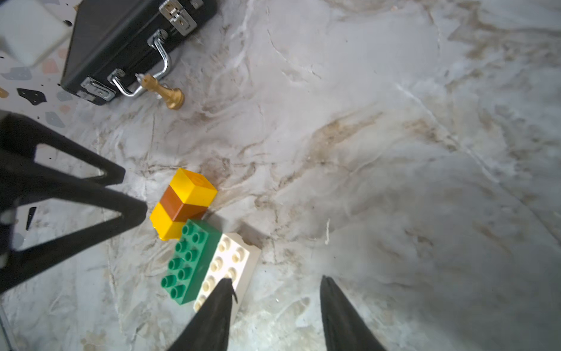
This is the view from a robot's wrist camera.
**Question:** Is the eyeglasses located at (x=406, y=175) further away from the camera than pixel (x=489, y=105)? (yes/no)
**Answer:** not in frame

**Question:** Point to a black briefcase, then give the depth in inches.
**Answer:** (x=118, y=36), 10.9 in

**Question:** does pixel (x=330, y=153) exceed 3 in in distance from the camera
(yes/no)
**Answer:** yes

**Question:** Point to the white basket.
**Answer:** not in this picture

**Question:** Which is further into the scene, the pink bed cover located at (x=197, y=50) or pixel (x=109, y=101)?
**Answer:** not in frame

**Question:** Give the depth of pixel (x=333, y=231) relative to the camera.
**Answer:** 6.0 in

